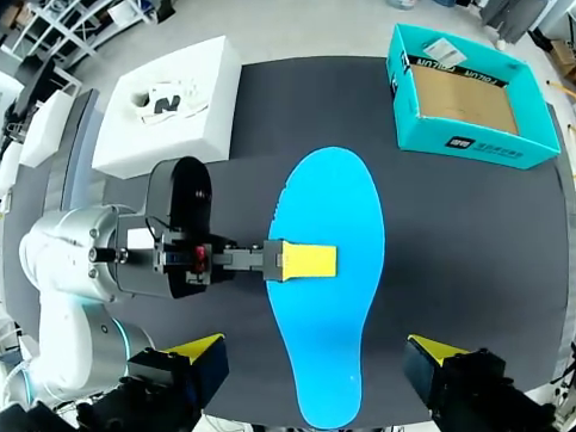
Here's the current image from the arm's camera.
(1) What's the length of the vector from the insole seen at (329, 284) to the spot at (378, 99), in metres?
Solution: 0.540 m
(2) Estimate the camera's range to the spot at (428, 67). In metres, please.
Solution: 0.534 m
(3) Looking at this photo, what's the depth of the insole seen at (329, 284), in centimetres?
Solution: 17.9 cm
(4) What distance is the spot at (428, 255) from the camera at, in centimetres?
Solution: 47.6 cm
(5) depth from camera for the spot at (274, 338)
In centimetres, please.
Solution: 50.8 cm
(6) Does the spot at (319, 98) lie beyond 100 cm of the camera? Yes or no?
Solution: no
